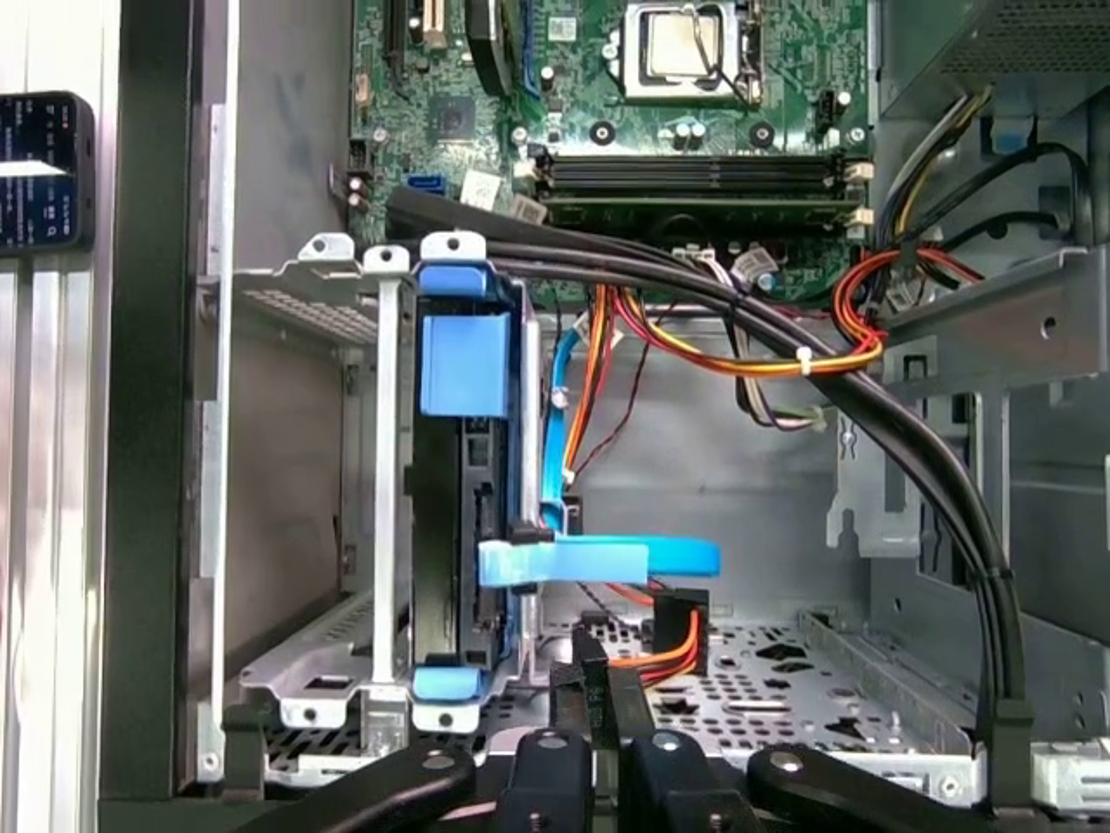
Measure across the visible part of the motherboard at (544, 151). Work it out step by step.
True span ~ 24.0 cm
Endpoints: (351, 151), (868, 151)
Span in pixels = 868 - 351 = 517 px
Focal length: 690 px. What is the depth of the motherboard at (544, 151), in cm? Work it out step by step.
Depth = focal length * true span / span in pixels = 690 * 24.0 / 517 = 32.0 cm
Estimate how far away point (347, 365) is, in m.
0.334
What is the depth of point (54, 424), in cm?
34.6
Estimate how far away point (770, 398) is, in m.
0.329
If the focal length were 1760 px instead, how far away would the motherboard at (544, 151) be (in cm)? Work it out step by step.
Depth = focal length * true span / span in pixels = 1760 * 24.0 / 517 = 81.7 cm
